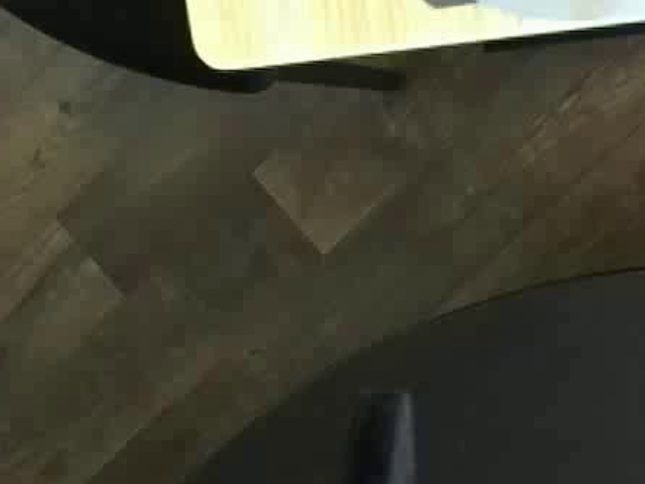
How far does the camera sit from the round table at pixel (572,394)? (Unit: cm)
64.0 cm
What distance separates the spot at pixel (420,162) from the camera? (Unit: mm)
1542 mm
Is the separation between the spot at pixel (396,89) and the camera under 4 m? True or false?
true
